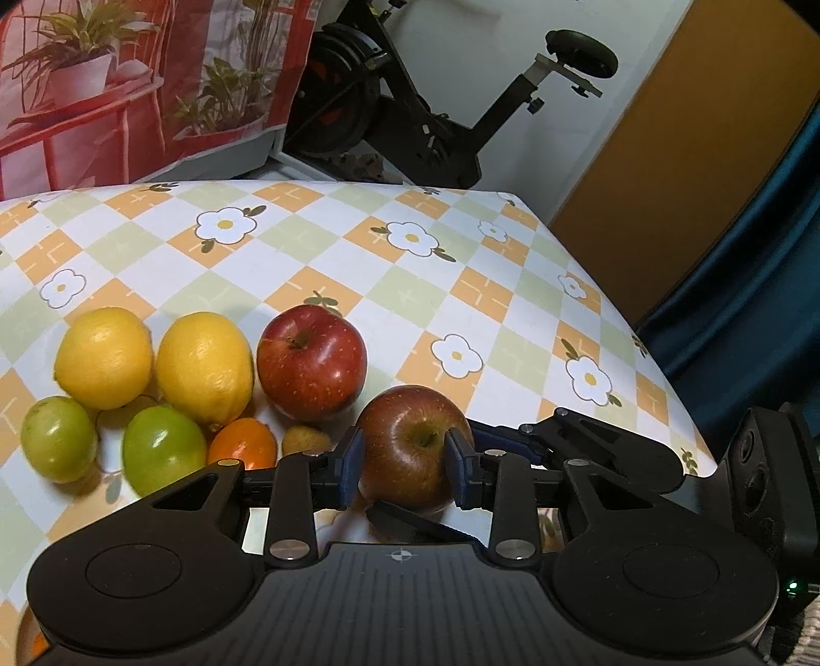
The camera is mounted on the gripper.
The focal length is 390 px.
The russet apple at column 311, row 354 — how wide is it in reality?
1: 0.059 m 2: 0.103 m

1

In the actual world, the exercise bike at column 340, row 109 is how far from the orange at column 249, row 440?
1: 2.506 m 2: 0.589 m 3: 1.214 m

3

